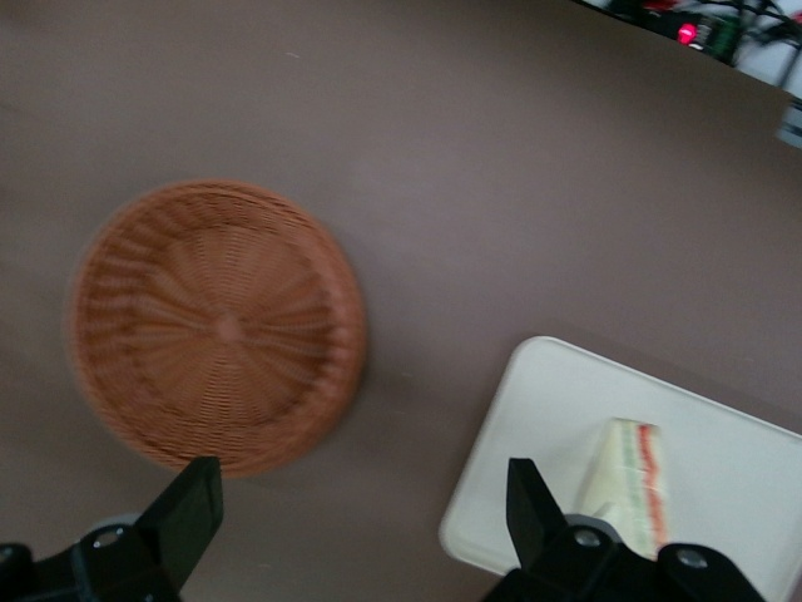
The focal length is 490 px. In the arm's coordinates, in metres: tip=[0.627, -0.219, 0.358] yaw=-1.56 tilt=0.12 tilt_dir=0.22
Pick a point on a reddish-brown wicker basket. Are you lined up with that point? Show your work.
Reddish-brown wicker basket: at (219, 324)
Spot straight below the gripper: (400, 340)
Error right in the picture ≈ -0.191 m
Error up in the picture ≈ 0.021 m
Picture right, in the arm's axes = (cos(yaw), sin(yaw)) = (cos(-1.56), sin(-1.56)) = (0.011, -1.000)
Picture up, in the arm's axes = (-sin(yaw), cos(yaw)) = (1.000, 0.011)
Move = error right * picture right + error up * picture up = -0.191 * (0.011, -1.000) + 0.021 * (1.000, 0.011) = (0.019, 0.191) m
Goal = tip + move = (0.627, -0.219) + (0.019, 0.191) = (0.646, -0.028) m
Distance to move = sqrt(0.019^2 + 0.191^2) = 0.192 m
Lined up (within 0.02 m)? 0.192 >= 0.02, so no
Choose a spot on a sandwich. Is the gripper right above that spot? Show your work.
Sandwich: at (629, 487)
Spot straight below the gripper: (400, 340)
Error right in the picture ≈ 0.226 m
Error up in the picture ≈ -0.142 m
Picture right, in the arm's axes = (cos(yaw), sin(yaw)) = (cos(-1.56), sin(-1.56)) = (0.011, -1.000)
Picture up, in the arm's axes = (-sin(yaw), cos(yaw)) = (1.000, 0.011)
Move = error right * picture right + error up * picture up = 0.226 * (0.011, -1.000) + (-0.142) * (1.000, 0.011) = (-0.140, -0.228) m
Goal = tip + move = (0.627, -0.219) + (-0.140, -0.228) = (0.487, -0.447) m
Distance to move = sqrt((-0.140)^2 + (-0.228)^2) = 0.268 m
Lined up (within 0.02 m)? 0.268 >= 0.02, so no
